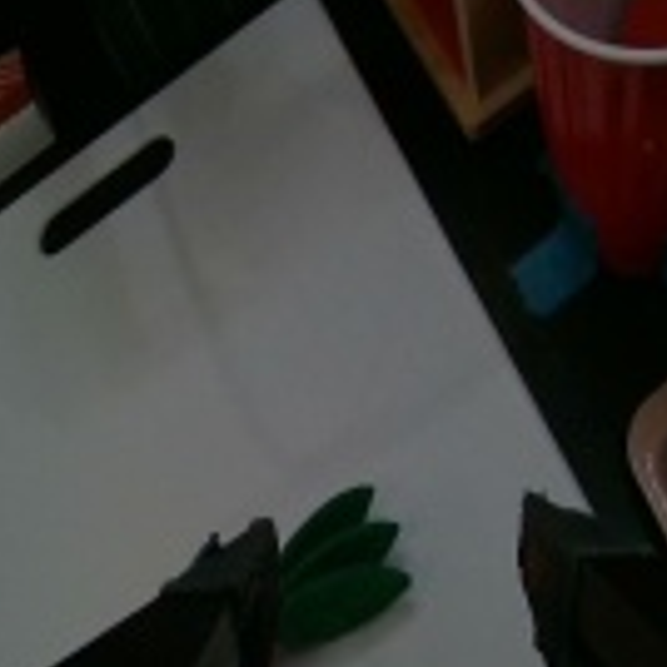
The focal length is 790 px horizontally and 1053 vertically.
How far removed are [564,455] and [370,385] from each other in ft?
0.274

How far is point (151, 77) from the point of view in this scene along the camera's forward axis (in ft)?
1.522

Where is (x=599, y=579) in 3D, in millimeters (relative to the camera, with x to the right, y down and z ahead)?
(37, 26, 105)

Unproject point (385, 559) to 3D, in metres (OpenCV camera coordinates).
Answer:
(0.020, 0.065, 0.296)

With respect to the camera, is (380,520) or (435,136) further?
(435,136)

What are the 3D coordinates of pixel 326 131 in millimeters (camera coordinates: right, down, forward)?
(-3, -74, 401)

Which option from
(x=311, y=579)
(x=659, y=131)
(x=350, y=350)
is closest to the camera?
(x=659, y=131)

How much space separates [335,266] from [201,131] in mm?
113

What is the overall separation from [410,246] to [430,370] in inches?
1.99

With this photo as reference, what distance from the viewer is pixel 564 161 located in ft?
0.921

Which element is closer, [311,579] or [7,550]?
[311,579]

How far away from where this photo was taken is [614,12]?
0.966 ft

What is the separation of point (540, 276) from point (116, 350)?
0.200 m

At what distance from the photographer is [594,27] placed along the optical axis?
11.54 inches

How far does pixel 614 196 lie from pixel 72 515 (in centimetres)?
24.8

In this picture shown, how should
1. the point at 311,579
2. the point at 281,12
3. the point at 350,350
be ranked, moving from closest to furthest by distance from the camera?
the point at 311,579, the point at 350,350, the point at 281,12

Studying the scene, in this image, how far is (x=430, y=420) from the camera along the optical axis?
315 mm

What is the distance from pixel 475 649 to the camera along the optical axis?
10.71 inches

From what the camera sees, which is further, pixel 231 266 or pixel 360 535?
pixel 231 266

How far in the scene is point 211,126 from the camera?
42.9 cm

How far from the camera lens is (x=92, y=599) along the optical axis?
33.0 cm

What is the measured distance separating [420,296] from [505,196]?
0.052 m

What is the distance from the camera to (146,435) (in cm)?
35.6
